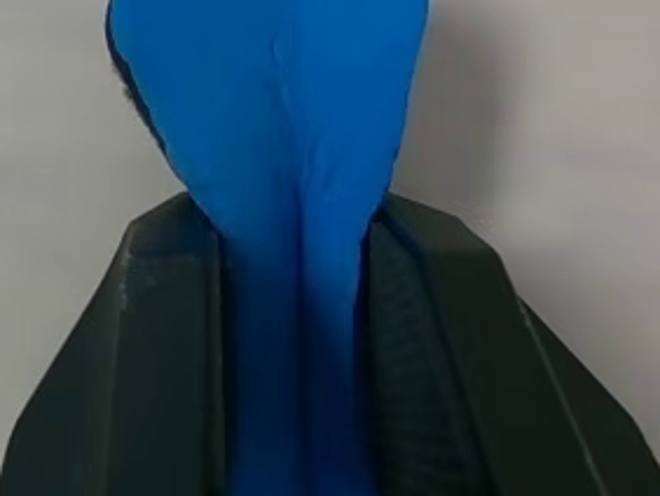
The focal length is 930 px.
The estimated depth of the small bright blue eraser at (275, 174) from the camera is 3.5 inches.
The z-distance from the camera to the surface at (408, 361) is 3.0 inches.
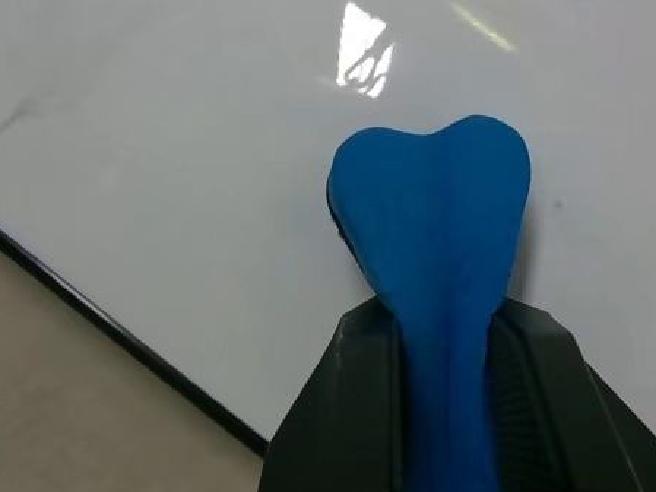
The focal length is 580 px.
The estimated depth of the eraser at (433, 269) from the camera is 3.5 inches.
The z-distance from the camera to the surface at (266, 152) is 4.9 inches.
